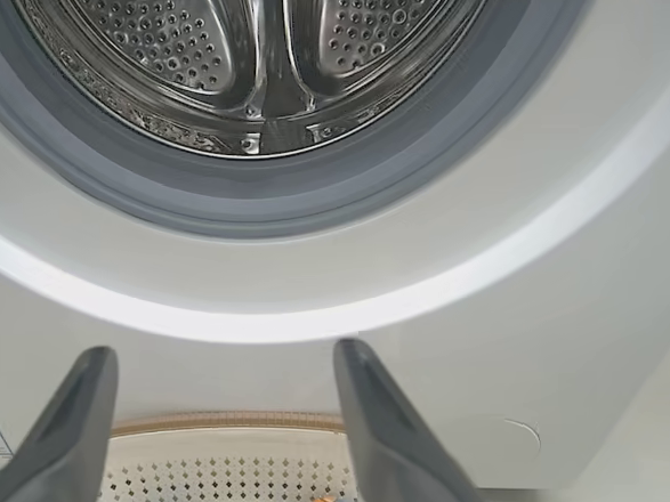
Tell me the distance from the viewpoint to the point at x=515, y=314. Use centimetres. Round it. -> That's 39 cm.
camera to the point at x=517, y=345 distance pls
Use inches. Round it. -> The camera is 16 in from the point at x=517, y=345.
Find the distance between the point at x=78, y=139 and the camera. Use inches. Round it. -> Looks like 12 in.
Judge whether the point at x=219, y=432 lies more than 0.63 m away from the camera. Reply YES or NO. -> NO
